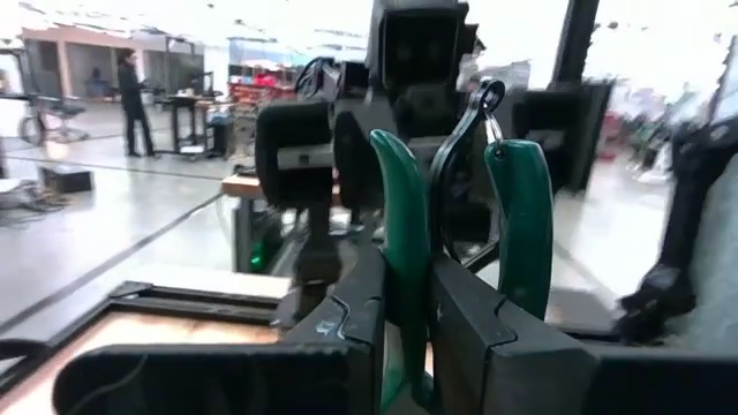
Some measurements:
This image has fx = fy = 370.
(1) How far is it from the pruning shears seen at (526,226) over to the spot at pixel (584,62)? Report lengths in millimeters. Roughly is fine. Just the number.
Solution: 541
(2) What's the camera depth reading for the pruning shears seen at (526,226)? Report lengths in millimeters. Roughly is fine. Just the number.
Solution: 104
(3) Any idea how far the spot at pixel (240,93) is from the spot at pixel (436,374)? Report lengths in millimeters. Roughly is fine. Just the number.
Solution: 4963
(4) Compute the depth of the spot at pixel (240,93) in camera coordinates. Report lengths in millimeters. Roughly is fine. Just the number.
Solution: 4546
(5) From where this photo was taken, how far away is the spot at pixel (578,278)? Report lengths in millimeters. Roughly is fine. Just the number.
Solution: 2662
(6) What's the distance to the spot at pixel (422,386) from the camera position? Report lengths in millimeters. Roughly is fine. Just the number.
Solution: 101
